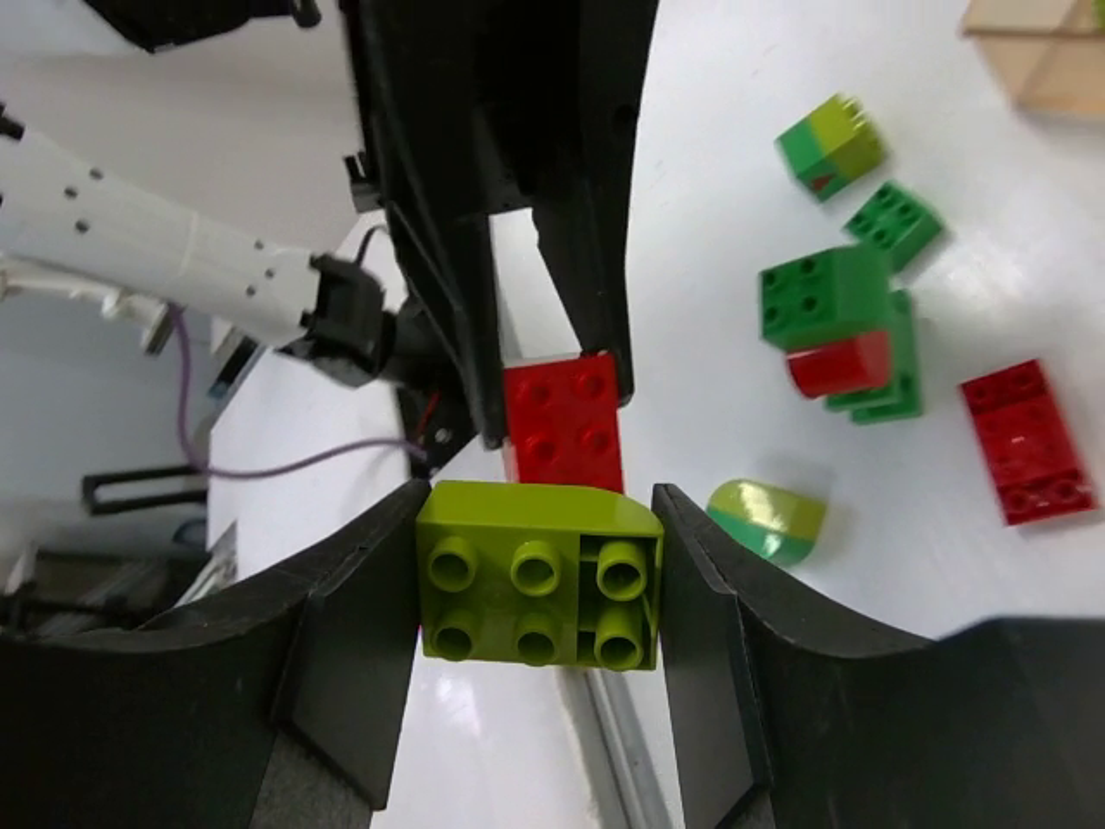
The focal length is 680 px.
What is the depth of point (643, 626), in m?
0.074
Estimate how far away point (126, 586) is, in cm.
258.4
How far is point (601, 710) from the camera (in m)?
0.412
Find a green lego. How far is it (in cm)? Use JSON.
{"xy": [539, 574], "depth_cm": 12.7}
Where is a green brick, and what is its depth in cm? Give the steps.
Pixel: (831, 294)
Opposite edges: (761, 313), (888, 281)
Size in the image = sqrt((888 - 761)^2 + (313 - 281)^2) = 131 px
Physical size: about 4.9 cm
Depth = focal length * physical size / size in the image = 680 * 4.9 / 131 = 25.4 cm
